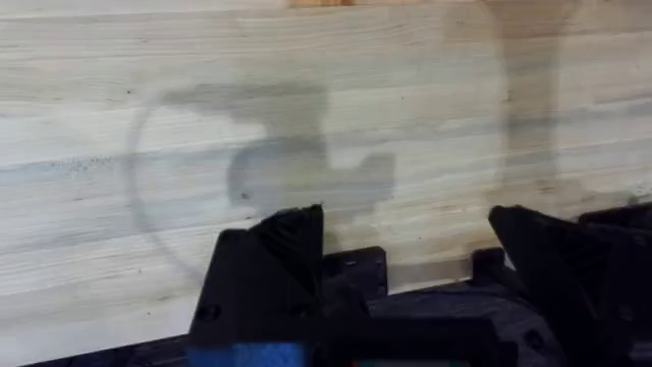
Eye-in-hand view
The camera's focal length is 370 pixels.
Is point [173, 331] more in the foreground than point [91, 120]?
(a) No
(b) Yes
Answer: (a) No
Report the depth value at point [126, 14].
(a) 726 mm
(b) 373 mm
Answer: (b) 373 mm
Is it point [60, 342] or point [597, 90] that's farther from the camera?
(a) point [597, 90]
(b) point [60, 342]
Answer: (a) point [597, 90]
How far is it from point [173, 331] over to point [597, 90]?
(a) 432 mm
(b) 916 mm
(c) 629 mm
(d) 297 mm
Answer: (c) 629 mm
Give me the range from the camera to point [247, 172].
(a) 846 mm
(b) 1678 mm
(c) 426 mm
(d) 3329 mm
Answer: (c) 426 mm
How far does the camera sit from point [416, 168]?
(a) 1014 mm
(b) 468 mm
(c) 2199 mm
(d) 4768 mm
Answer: (b) 468 mm
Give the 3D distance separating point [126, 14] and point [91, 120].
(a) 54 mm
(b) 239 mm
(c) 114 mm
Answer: (c) 114 mm
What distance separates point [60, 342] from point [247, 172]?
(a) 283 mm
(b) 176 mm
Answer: (a) 283 mm
